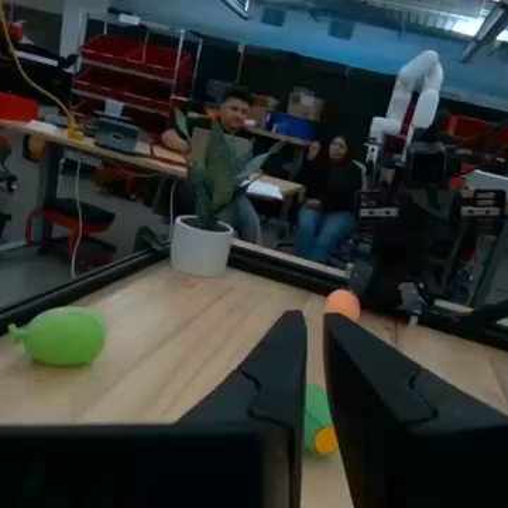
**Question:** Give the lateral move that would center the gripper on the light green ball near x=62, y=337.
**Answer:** left 20.0 centimetres

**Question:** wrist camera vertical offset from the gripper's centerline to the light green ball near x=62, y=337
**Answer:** down 15.1 centimetres

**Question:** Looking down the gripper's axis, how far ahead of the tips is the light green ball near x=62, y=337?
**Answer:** 26.2 centimetres

